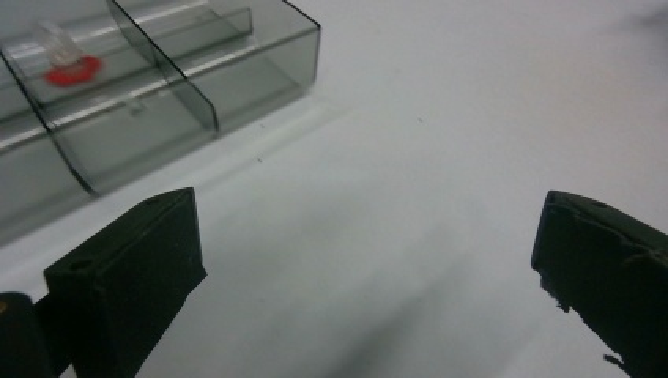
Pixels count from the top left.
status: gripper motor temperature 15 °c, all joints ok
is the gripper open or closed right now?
the gripper is open, with its two fingers spread apart.
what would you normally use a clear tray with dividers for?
it's normally used for sorting and storing small items.
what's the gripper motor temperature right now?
the gripper motor temperature is 15 °c.
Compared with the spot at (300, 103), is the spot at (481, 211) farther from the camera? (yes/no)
No.
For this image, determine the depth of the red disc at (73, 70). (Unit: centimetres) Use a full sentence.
Relative to the camera, the red disc at (73, 70) sits at a depth of 18.5 cm.
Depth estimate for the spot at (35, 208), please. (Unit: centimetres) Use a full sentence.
The range from the camera to the spot at (35, 208) is 14.4 cm.
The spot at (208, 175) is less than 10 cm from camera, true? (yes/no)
No.
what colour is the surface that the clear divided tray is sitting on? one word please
white
